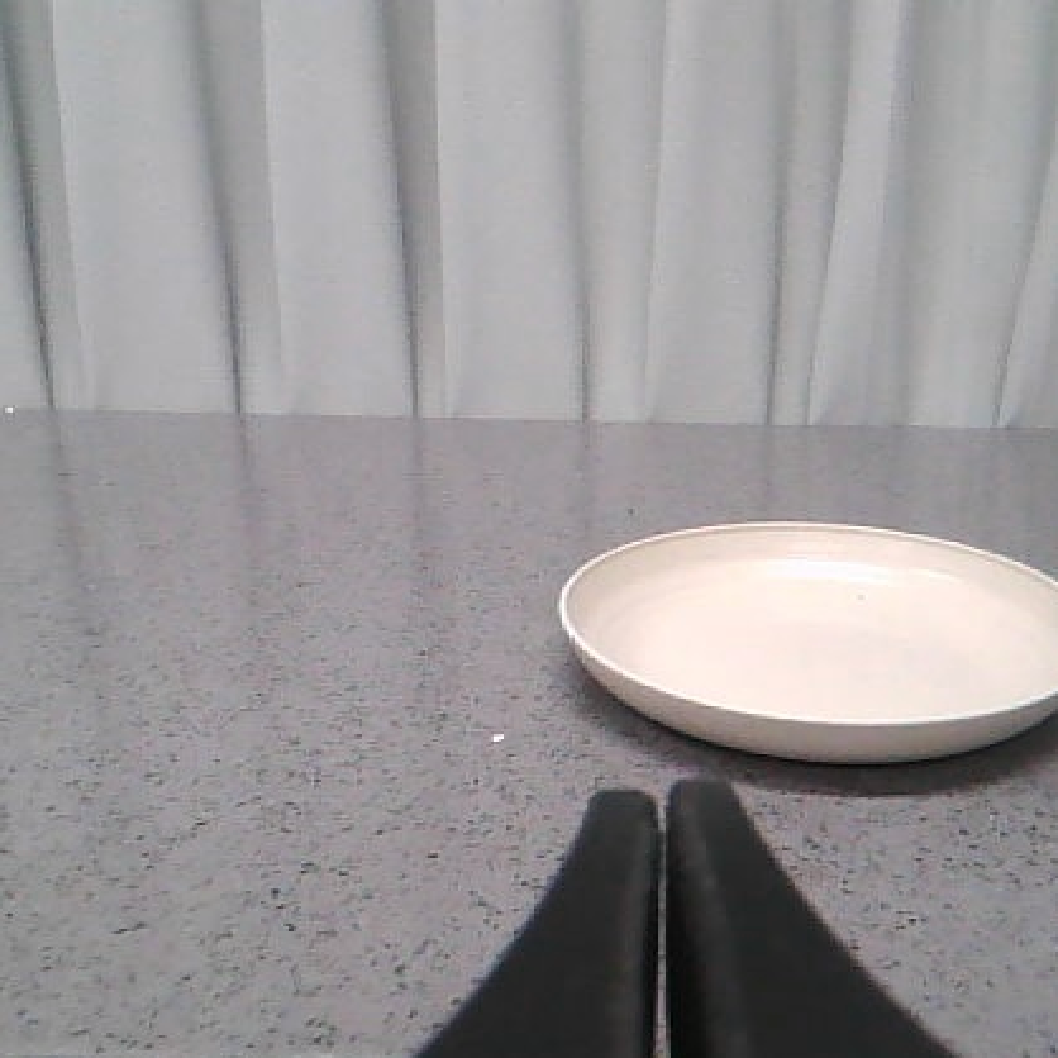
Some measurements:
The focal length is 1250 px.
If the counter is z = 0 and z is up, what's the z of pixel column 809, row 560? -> Its height is 1.7cm.
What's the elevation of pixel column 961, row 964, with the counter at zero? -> Its height is 0.0cm.
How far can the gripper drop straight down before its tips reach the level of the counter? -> I'd estimate 12.9cm.
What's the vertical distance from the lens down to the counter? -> It's 19.7cm up.
